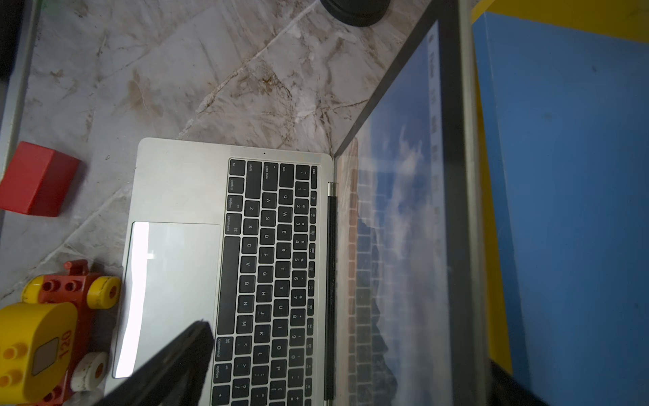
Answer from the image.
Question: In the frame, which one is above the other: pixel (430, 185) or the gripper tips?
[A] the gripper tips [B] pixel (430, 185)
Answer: B

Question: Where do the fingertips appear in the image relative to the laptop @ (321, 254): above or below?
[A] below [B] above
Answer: A

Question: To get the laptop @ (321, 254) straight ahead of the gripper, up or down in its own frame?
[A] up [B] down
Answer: B

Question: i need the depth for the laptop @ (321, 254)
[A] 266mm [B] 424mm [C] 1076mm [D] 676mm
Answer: A

